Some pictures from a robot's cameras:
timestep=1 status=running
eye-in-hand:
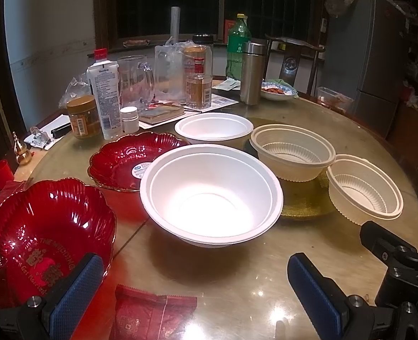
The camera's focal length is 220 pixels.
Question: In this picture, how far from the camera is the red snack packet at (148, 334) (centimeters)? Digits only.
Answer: 15.1

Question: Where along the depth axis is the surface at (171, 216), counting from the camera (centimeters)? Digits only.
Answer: 23.1

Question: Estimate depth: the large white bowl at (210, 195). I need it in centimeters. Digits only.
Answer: 27.3

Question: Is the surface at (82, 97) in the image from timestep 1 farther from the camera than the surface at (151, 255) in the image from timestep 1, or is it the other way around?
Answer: surface at (82, 97) in the image from timestep 1

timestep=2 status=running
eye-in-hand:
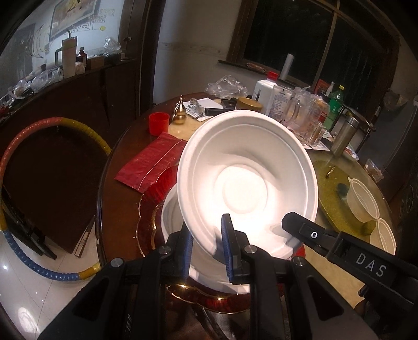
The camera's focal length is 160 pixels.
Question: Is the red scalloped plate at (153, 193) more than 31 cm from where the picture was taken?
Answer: No.

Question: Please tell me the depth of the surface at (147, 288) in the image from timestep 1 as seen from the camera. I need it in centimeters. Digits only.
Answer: 20.8

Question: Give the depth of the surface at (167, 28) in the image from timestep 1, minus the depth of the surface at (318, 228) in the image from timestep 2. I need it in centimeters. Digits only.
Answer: 129.4

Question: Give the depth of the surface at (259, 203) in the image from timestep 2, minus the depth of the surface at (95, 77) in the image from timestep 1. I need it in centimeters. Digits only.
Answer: -18.5

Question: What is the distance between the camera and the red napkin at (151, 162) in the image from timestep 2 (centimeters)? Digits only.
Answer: 28.8

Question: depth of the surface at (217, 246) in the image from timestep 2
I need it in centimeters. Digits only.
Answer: 9.8

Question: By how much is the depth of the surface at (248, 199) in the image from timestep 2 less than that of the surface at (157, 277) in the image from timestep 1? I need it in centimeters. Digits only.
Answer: 6.8

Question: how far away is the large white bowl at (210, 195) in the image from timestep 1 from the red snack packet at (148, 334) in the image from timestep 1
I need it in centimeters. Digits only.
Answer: 17.7

